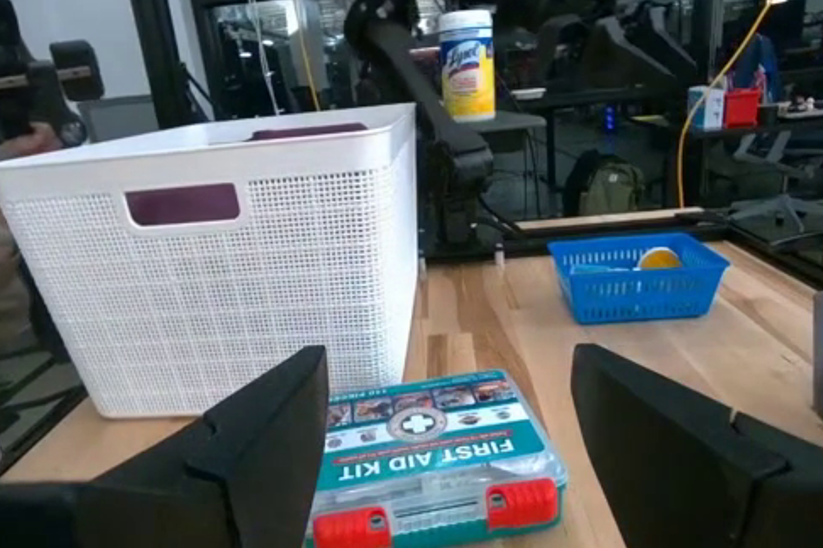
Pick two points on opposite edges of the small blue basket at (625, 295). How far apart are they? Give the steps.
True size ≈ 14.7 cm
Edge pixels: (562, 283), (724, 272)
Size in pixels = √((724 - 562)² + (283 - 272)²) = 162 px
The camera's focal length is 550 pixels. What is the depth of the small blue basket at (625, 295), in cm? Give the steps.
Depth = focal length · true size / size in pixels = 550 · 14.7 / 162 = 49.9 cm
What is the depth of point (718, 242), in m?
0.74
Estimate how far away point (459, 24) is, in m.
1.15
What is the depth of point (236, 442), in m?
0.07
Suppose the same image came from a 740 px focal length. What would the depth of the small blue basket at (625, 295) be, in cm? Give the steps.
Depth = focal length · true size / size in pixels = 740 · 14.7 / 162 = 67.1 cm
